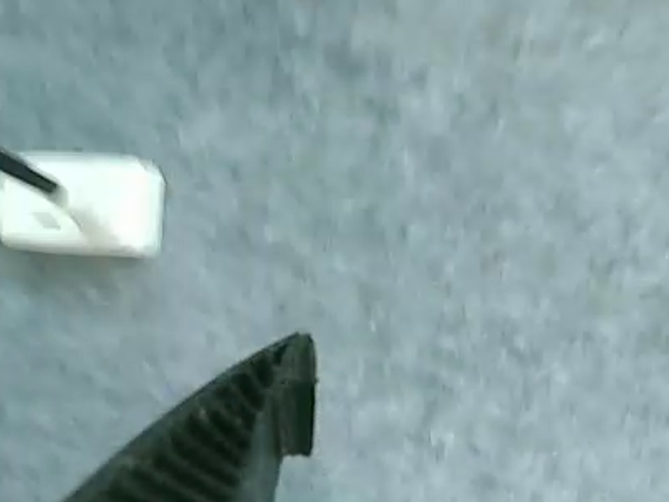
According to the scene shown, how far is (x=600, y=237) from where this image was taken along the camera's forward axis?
0.26 meters

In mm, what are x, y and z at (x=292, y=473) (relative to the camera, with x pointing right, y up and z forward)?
(-15, -78, 271)

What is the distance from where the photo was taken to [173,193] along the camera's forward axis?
0.885 feet

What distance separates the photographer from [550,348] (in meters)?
0.26

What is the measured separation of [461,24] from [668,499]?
7.09 inches

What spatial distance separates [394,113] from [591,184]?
2.87 inches

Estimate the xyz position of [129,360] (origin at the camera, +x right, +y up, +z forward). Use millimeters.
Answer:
(-72, -38, 274)

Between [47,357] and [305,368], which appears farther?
[47,357]

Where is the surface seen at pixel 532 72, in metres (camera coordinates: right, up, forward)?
(0.069, 0.062, 0.255)

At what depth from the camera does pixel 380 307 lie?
0.27 m

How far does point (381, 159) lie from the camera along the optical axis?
10.29 inches

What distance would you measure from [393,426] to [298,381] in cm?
15.5

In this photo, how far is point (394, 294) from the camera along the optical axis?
0.865 ft

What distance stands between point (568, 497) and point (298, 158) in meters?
0.15

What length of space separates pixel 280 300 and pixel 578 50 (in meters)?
0.14

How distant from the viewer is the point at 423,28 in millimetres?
258

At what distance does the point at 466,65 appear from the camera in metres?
0.26

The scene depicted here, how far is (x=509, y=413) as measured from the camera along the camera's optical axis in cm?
26.1

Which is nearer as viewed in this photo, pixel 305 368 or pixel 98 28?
pixel 305 368

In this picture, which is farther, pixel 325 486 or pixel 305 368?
pixel 325 486

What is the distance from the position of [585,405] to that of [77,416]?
17.9 cm
